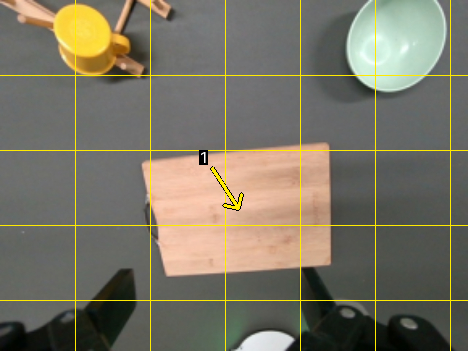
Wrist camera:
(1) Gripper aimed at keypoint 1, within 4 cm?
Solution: Yes
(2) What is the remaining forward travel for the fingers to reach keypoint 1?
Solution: About 35.9 cm
